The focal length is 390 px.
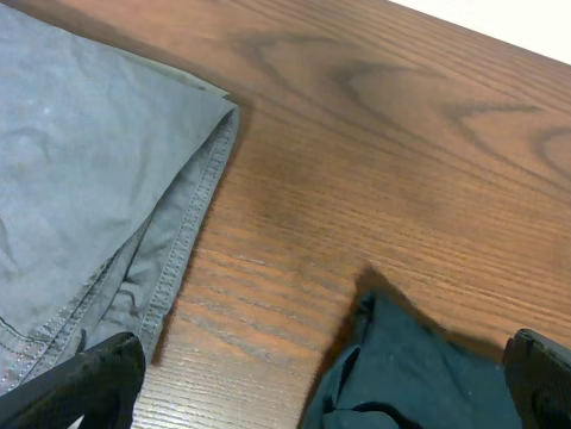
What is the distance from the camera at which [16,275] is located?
23.5cm

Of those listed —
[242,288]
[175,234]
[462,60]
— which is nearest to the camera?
[175,234]

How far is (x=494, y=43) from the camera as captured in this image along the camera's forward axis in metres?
0.37

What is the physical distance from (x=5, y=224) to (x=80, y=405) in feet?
0.68

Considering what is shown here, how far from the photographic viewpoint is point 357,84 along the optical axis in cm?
34.9

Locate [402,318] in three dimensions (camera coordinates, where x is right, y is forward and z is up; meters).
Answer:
(0.094, 0.302, -0.084)

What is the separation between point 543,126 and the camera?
0.36 metres

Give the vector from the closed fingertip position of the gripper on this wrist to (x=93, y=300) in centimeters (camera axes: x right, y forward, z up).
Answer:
(-12.7, 15.7, -2.0)

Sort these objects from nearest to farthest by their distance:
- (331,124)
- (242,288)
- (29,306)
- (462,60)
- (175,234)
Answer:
(29,306) < (175,234) < (242,288) < (331,124) < (462,60)

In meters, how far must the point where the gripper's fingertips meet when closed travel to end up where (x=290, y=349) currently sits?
0.21

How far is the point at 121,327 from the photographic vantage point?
0.26 m

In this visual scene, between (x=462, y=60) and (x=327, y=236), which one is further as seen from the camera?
(x=462, y=60)

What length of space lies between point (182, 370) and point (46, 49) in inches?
9.07

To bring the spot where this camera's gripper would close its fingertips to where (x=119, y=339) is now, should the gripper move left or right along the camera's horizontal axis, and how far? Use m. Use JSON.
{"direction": "left", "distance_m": 0.045}

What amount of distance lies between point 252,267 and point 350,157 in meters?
0.12

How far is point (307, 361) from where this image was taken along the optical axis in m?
0.29

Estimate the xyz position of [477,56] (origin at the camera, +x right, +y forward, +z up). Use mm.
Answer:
(193, 368, 158)

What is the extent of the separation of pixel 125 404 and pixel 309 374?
0.22m

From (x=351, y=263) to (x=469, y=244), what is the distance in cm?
10.9

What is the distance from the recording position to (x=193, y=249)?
0.999 feet

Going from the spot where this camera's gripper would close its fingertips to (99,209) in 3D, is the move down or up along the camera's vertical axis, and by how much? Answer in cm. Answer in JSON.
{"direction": "up", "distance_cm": 3.7}

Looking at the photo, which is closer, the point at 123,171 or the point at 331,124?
the point at 123,171

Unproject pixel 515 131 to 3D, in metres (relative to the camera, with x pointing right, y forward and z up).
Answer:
(0.224, 0.354, 0.081)

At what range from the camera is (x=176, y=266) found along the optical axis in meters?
0.28

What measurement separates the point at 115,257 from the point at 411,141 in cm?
25.5

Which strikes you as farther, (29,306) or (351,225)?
(351,225)

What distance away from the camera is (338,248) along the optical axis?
0.32 meters
